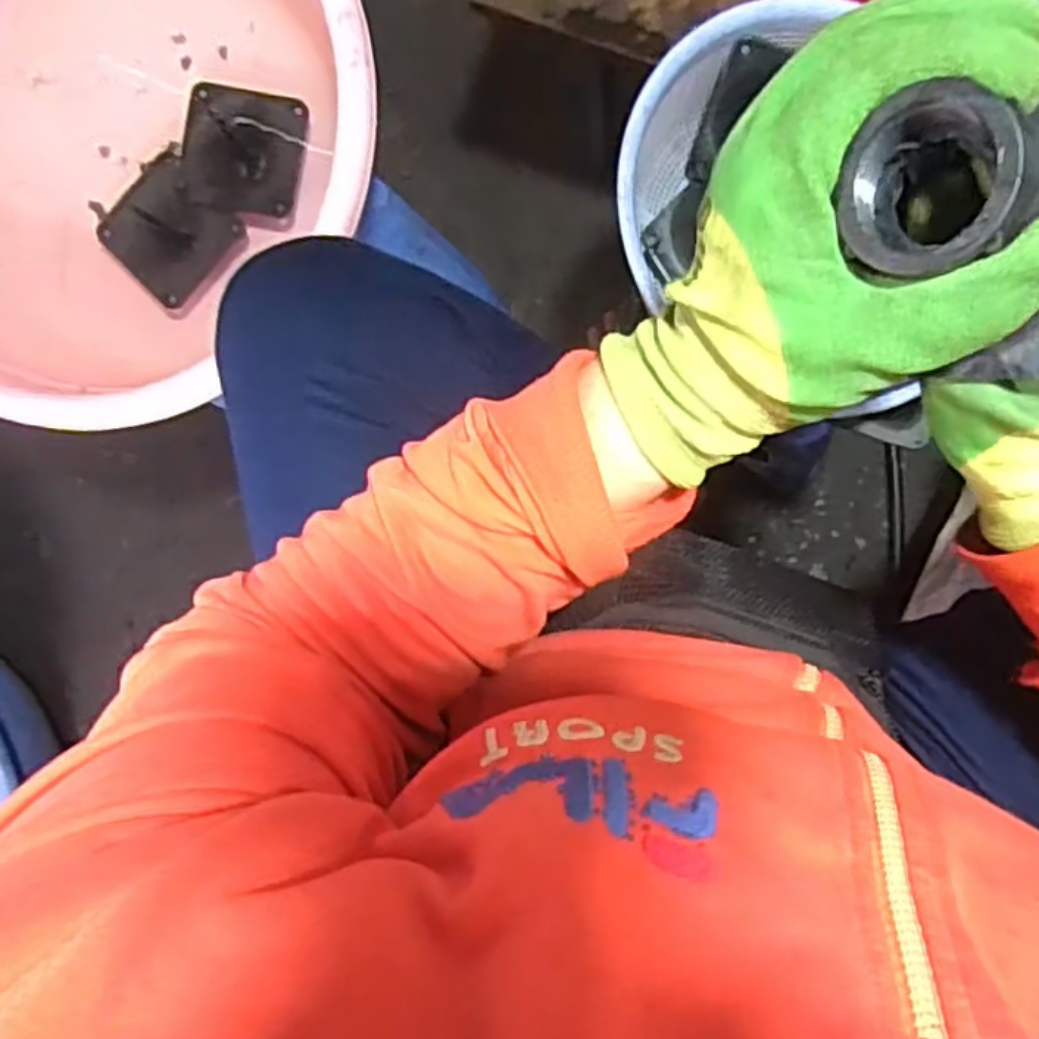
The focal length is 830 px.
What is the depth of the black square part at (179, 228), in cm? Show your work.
Endpoints: (128, 187), (215, 277)
Real span ≈ 9.7 cm
Apparent span = √((215 − 128)² + (277 − 187)²) = 125 px
Distance from the camera = focal length × real span ÷ apparent span = 830 × 9.7 ÷ 125 = 64.4 cm
